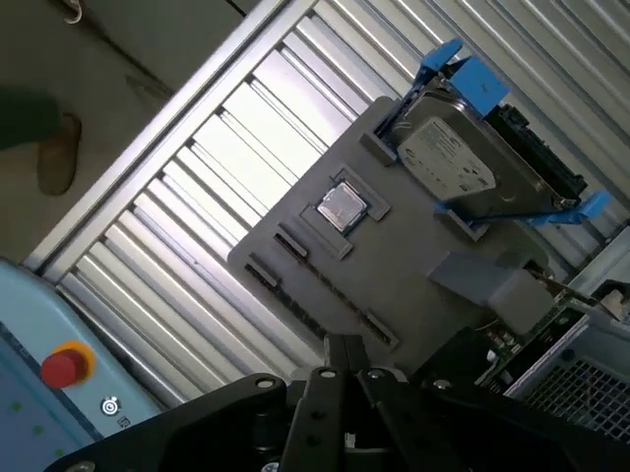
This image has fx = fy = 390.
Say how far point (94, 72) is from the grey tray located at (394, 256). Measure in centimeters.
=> I get 107.3 centimeters.
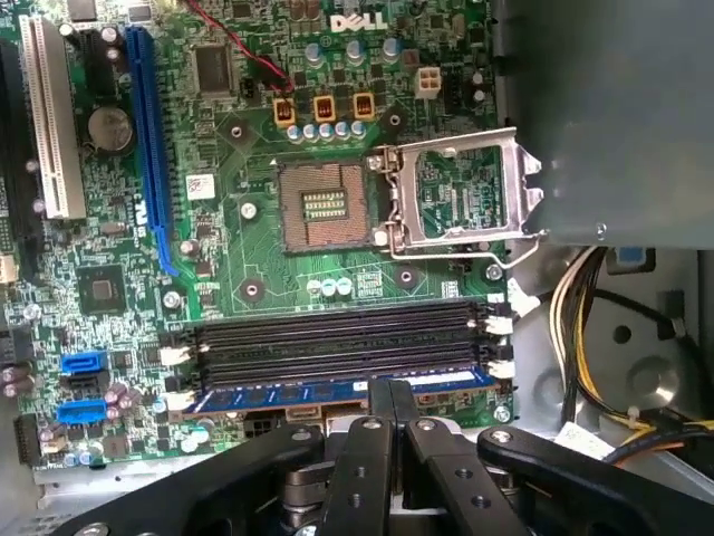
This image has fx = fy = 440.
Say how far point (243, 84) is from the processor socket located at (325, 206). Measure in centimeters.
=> I get 6.6 centimeters.
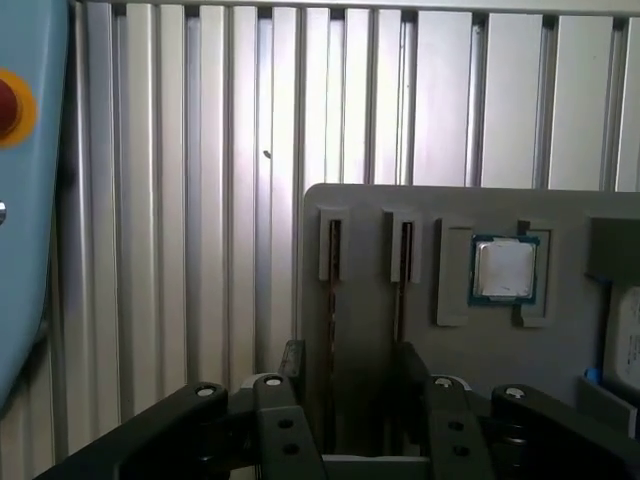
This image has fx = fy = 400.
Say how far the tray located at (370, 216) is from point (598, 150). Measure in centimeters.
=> I get 13.7 centimeters.
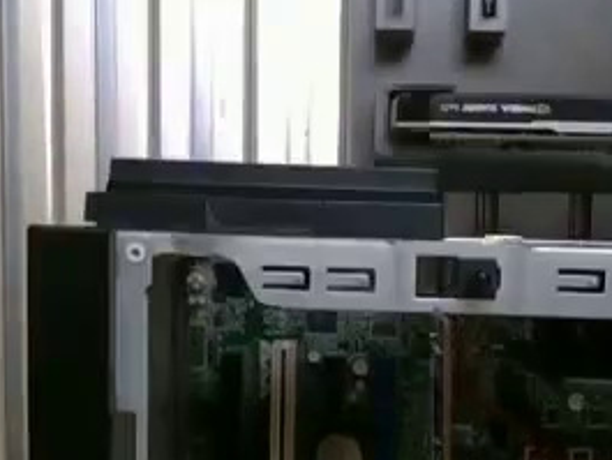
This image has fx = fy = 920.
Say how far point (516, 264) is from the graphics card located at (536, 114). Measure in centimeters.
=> I get 10.6 centimeters.
